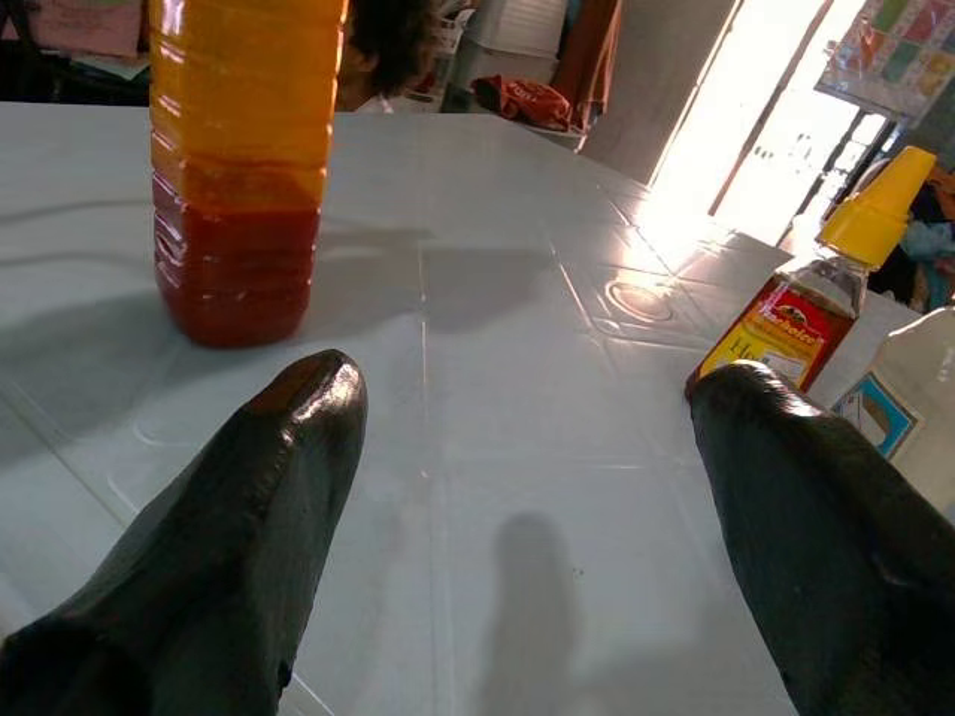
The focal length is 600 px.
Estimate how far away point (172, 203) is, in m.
0.214
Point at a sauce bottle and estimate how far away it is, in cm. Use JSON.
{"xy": [243, 67], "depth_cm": 18.7}
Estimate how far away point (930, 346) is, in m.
0.221
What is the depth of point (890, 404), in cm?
22.7
